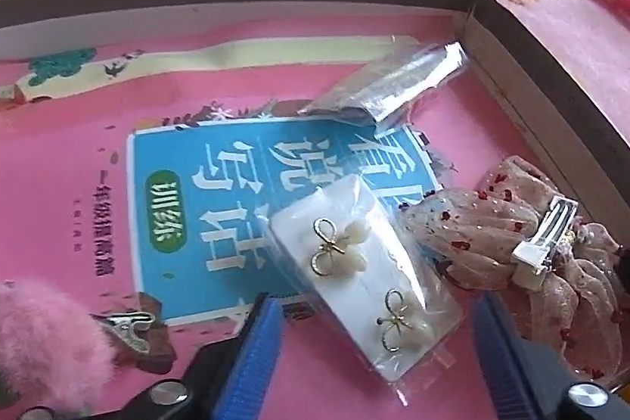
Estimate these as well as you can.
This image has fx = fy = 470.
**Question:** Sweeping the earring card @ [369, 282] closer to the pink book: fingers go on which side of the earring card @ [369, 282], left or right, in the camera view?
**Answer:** right

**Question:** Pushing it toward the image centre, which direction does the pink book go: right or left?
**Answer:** right

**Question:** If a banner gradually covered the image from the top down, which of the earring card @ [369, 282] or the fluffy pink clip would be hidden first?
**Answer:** the earring card

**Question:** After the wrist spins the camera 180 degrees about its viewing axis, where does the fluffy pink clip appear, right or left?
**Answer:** right

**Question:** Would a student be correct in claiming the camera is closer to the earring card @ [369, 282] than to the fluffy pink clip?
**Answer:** no

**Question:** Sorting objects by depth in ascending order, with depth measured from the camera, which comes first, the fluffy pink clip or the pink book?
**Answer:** the fluffy pink clip

